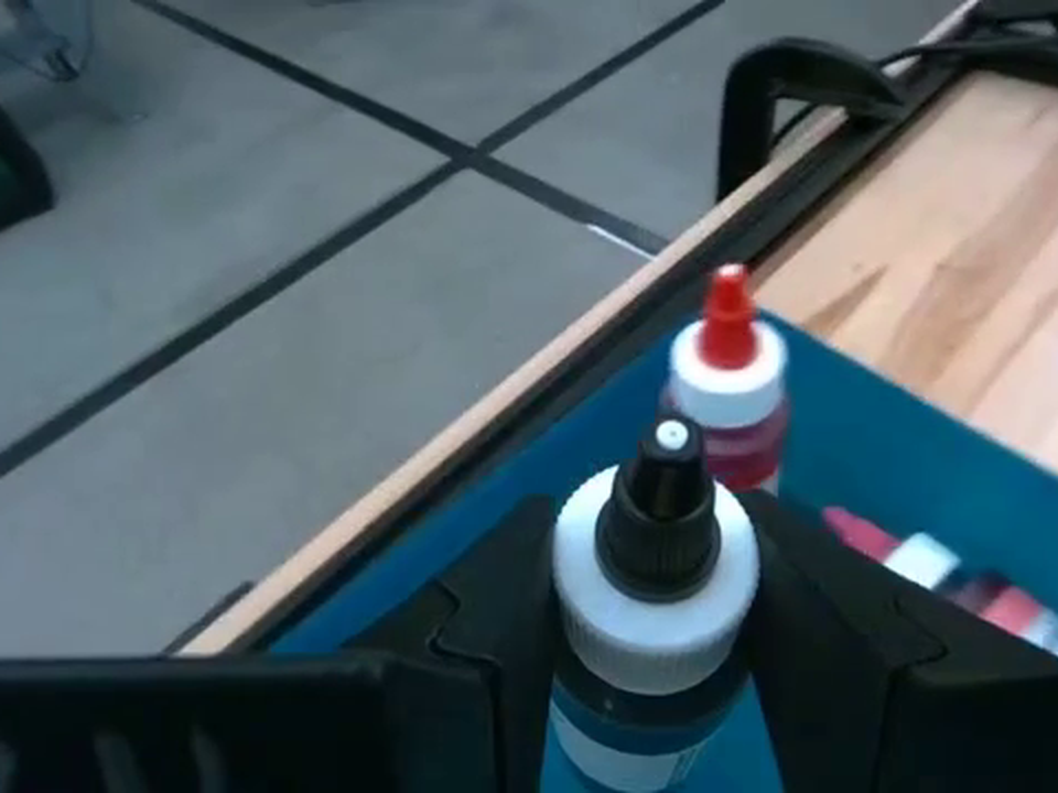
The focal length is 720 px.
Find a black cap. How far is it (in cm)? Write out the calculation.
Location: (660, 536)
Edge pixels: (605, 508), (713, 508)
Apparent size = 713 - 605 = 108 px
Actual size: about 1.3 cm
Distance from the camera = focal length * actual size / apparent size = 720 * 1.3 / 108 = 8.7 cm
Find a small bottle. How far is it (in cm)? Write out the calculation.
Location: (728, 349)
Edge pixels: (671, 378), (783, 378)
Apparent size = 783 - 671 = 112 px
Actual size: about 2.7 cm
Distance from the camera = focal length * actual size / apparent size = 720 * 2.7 / 112 = 17.4 cm
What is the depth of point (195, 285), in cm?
177.1
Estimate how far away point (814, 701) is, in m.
0.07
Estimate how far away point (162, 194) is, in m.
2.06
